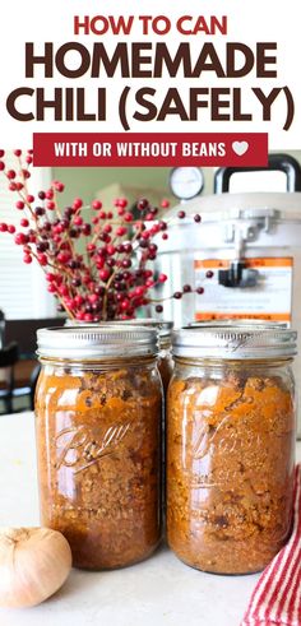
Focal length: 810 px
Does the mason jar at pixel [231, 446] measure less than 0.2 m from side to side?
yes
From end to end, how long is the mason jar at pixel [231, 446] in m? Round it. Tell me briefly.
0.18 m, roughly.
How far is the mason jar at pixel [231, 446] away from the jar lid at pixel [235, 342] in m? Round it. Tell me briefly.
0.07 m
